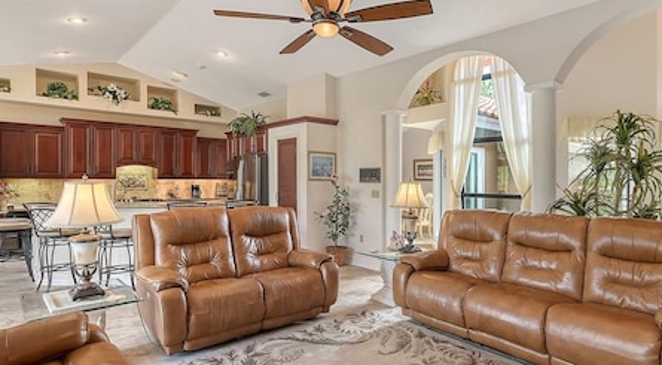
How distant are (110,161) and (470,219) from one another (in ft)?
24.6

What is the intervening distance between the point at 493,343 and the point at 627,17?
10.4ft

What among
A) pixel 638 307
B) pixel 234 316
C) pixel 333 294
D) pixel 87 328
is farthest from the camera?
pixel 333 294

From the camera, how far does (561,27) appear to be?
13.5 feet

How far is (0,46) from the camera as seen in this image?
6.13m

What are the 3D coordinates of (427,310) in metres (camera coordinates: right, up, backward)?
(0.81, -1.06, -3.57)

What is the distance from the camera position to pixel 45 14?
504 centimetres

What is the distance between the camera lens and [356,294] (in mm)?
4939

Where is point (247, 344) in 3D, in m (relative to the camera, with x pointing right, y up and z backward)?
(-0.64, -1.27, -3.46)

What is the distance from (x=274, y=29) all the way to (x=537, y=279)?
4467 mm

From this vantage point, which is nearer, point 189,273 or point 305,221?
point 189,273

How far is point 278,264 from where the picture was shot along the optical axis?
414cm

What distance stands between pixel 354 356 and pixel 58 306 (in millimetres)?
1983

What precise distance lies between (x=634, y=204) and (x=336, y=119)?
14.2 feet

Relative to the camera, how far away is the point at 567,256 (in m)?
3.25

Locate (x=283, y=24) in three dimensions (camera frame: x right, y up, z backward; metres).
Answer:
(-0.60, 2.05, -5.61)

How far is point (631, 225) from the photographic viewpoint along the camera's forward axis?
118 inches

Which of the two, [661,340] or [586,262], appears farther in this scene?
[586,262]

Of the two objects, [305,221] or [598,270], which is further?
[305,221]

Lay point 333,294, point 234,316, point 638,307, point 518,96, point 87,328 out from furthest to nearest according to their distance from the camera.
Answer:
point 518,96 → point 333,294 → point 234,316 → point 638,307 → point 87,328

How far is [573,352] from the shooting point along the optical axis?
2.59 m

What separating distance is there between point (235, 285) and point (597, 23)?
3.99 meters

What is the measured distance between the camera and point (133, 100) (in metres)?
9.33
